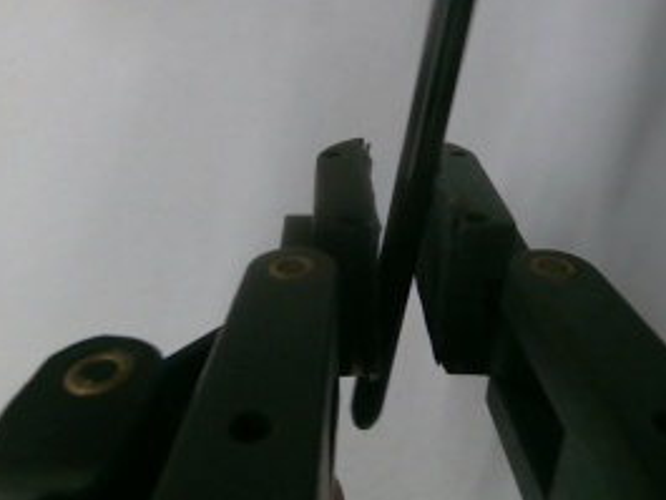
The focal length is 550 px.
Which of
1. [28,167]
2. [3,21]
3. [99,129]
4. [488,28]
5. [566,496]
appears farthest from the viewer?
[3,21]

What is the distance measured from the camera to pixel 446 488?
0.137m

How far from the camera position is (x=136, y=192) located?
21.0 centimetres

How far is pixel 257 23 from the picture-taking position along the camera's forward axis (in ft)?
0.619

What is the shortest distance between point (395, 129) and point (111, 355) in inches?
4.32

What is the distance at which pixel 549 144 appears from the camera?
133mm

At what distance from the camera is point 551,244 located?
0.427 ft

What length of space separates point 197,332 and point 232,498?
0.470 feet

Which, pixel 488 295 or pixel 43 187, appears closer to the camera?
pixel 488 295

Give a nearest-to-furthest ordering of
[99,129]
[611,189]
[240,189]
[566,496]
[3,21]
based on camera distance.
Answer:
[566,496]
[611,189]
[240,189]
[99,129]
[3,21]

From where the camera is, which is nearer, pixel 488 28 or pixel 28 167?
pixel 488 28

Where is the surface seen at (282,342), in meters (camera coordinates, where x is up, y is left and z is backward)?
(-0.011, 0.006, -0.066)

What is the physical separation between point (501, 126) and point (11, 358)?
22.0cm

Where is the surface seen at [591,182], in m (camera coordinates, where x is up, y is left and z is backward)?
(0.016, -0.062, -0.127)

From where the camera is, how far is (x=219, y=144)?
0.627 feet

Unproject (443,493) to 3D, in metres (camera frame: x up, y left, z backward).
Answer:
(-0.062, -0.028, -0.137)

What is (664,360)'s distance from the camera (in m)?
0.060

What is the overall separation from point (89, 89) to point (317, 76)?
117 mm

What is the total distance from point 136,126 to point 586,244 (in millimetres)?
169

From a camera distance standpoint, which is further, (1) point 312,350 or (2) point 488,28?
(2) point 488,28

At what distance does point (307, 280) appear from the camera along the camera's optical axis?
7.8 centimetres

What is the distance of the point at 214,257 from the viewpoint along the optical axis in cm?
18.6
